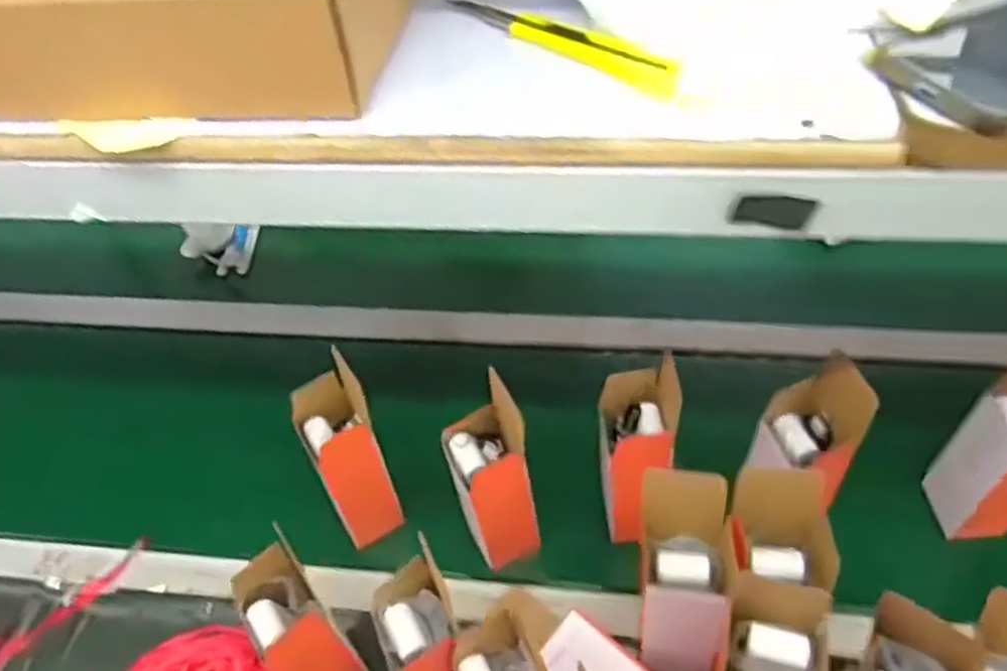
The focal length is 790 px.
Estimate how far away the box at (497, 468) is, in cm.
74.3
